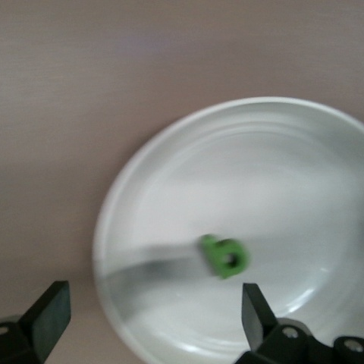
The estimated depth of the beige plate at 130,182 from the camera is 18 cm.
To line up on the beige plate at 130,182, the camera view shows the gripper should go up.
To reach the beige plate at 130,182, the hand has to go left.
